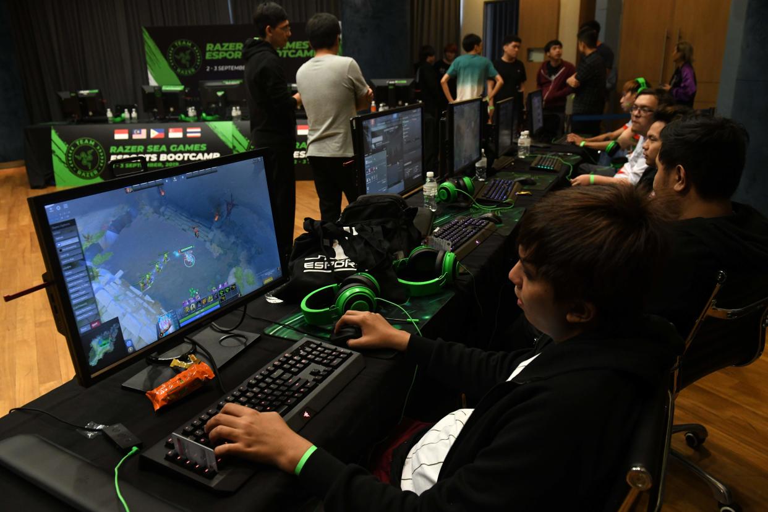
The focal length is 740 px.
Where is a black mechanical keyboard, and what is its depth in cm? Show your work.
Pixel: (266, 394)
Endpoints: (169, 470), (350, 350)
Size in pixels = √((350 - 169)² + (470 - 350)²) = 217 px
Real size ≈ 39.4 cm
Distance = focal length · real size / size in pixels = 740 · 39.4 / 217 = 134.4 cm
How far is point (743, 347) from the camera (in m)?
1.822
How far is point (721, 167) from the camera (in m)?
1.754
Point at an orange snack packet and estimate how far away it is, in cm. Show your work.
Pixel: (180, 385)
Endpoints: (151, 401), (209, 368)
Size in pixels = √((209 - 151)² + (401 - 368)²) = 67 px
Real size ≈ 12.2 cm
Distance = focal length · real size / size in pixels = 740 · 12.2 / 67 = 134.7 cm
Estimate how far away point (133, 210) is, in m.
1.299
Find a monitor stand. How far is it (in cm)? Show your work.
Pixel: (203, 339)
Endpoints: (122, 385), (259, 334)
Size in pixels = √((259 - 122)² + (385 - 334)²) = 146 px
Real size ≈ 29.8 cm
Distance = focal length · real size / size in pixels = 740 · 29.8 / 146 = 151.0 cm
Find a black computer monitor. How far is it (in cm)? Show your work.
Pixel: (156, 256)
Endpoints: (54, 307), (269, 199)
Size in pixels = √((269 - 54)² + (307 - 199)²) = 241 px
Real size ≈ 43.6 cm
Distance = focal length · real size / size in pixels = 740 · 43.6 / 241 = 133.9 cm
